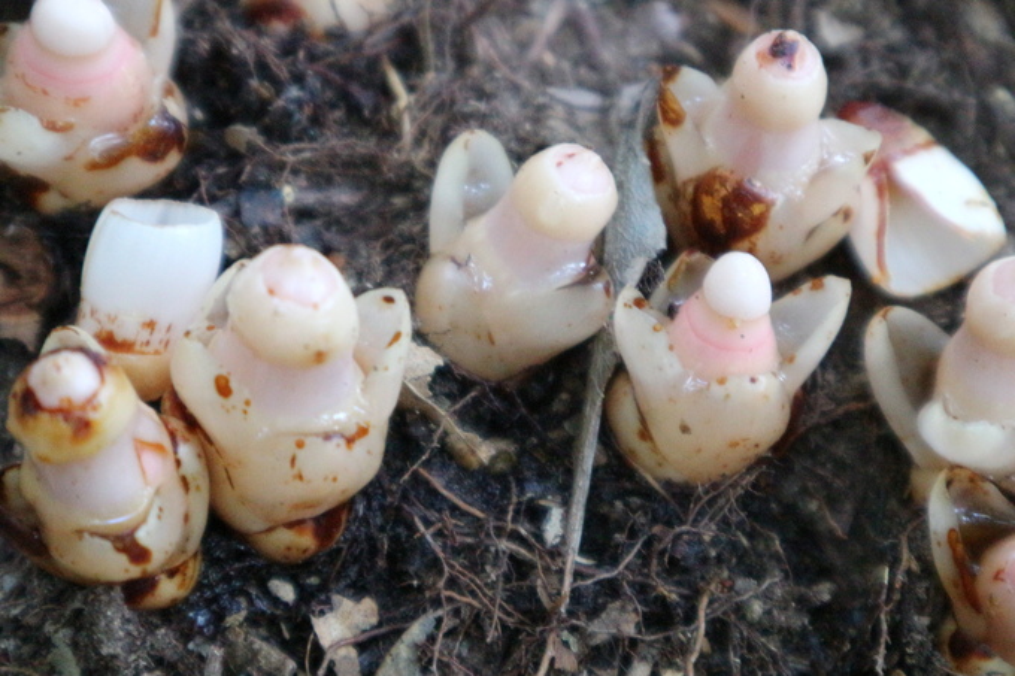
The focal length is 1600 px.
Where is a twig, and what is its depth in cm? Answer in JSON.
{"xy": [624, 269], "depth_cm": 17.6}
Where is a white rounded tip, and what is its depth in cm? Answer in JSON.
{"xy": [293, 308], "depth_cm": 13.9}
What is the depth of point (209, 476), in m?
0.155
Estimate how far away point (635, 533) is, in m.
0.169
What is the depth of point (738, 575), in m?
0.170
